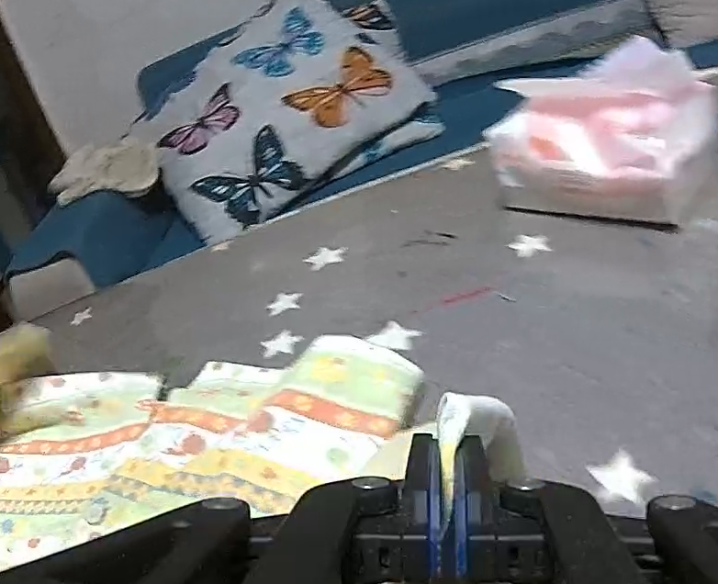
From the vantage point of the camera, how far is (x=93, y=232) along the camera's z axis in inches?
52.63

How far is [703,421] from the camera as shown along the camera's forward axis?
0.236m

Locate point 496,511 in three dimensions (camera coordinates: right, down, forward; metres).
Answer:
(0.020, 0.033, 0.098)

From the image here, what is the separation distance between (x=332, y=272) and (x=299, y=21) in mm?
1285

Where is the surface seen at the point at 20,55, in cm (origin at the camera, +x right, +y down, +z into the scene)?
(-107.0, -71.8, 185.0)

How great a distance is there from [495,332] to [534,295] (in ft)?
0.106

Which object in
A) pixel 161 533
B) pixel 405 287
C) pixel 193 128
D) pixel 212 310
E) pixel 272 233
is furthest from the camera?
pixel 193 128

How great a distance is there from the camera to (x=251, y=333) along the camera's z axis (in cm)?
42.1

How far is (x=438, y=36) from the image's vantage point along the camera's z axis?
1.705 metres

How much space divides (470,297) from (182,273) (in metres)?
0.273

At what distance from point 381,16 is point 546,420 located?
1554 millimetres

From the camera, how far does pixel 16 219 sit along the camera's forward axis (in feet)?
10.727

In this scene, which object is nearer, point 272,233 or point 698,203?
point 698,203

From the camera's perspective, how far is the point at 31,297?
1.273 m

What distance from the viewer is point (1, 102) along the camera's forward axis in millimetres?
3607

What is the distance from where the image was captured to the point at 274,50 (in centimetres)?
153.5

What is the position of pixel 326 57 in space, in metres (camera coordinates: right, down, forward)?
(-0.083, -0.538, 1.512)

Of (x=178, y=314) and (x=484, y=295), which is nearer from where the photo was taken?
(x=484, y=295)

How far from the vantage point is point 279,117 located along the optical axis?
1.479m

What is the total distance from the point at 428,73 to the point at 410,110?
270 millimetres

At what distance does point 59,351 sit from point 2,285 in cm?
286.0

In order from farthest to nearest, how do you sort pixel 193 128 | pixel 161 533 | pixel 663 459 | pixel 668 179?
pixel 193 128, pixel 668 179, pixel 663 459, pixel 161 533

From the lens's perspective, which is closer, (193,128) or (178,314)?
(178,314)
